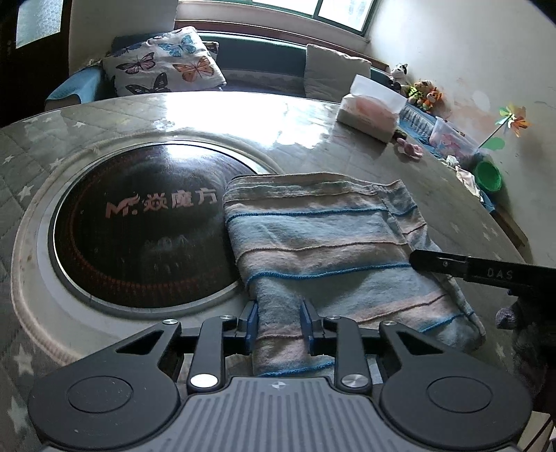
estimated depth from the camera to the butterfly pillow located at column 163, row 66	1019 millimeters
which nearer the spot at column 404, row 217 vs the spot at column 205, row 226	the spot at column 205, row 226
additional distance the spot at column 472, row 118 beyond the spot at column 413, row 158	911 millimeters
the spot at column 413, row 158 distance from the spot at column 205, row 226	449 millimeters
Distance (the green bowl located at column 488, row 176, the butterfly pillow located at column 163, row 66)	2126 millimeters
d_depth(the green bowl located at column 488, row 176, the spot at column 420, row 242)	1084 millimeters
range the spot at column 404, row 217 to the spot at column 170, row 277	232 millimeters
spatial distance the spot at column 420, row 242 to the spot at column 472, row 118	1980 millimeters
